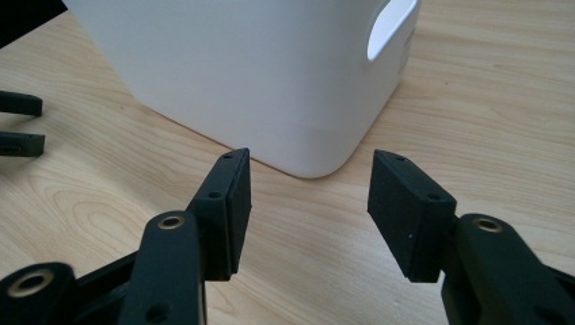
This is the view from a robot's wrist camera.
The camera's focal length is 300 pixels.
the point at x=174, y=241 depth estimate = 0.06 meters
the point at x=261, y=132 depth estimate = 0.20 meters
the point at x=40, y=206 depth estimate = 0.25 meters
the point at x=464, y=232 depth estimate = 0.07 meters
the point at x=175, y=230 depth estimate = 0.07 meters
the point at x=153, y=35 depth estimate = 0.18 meters
